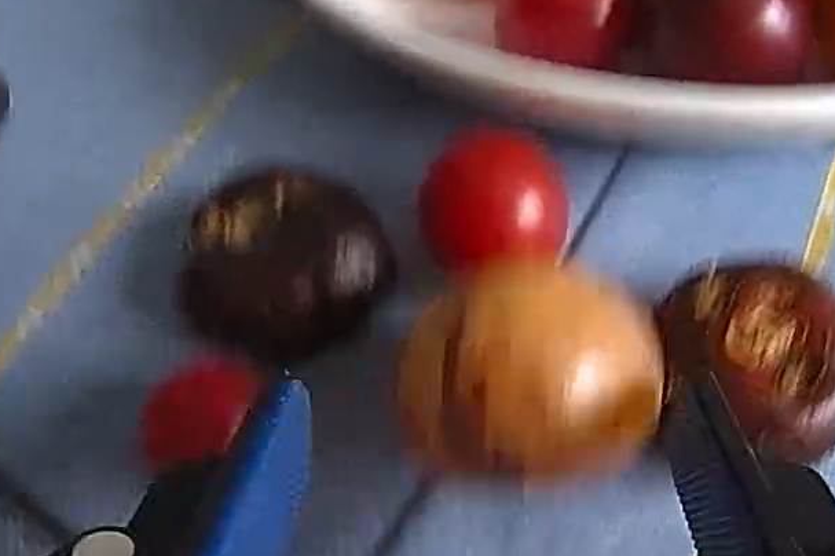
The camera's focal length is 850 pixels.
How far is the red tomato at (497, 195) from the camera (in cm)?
16.3
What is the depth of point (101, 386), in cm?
16.5
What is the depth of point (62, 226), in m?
0.20
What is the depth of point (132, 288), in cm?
18.3
